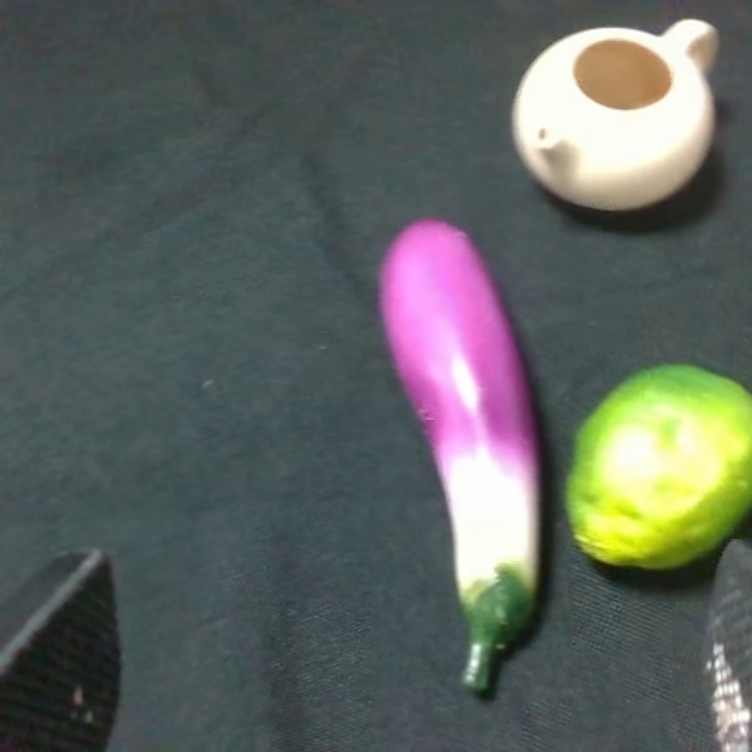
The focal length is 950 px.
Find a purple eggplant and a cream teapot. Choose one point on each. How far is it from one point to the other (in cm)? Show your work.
Purple eggplant: at (467, 422), depth ≈ 36.4 cm
Cream teapot: at (619, 118), depth ≈ 41.9 cm
Difference in the image plane ≈ 14.9 cm
Depth difference = 41.9 - 36.4 = 5.5 cm
Total distance = sqrt(difference in the image plane^2 + depth difference^2) = sqrt(14.9^2 + 5.5^2) = 15.9 cm
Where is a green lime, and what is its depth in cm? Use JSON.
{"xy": [669, 461], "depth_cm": 33.2}
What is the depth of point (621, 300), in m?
0.43
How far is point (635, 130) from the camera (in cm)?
41.9
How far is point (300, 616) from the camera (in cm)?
36.1
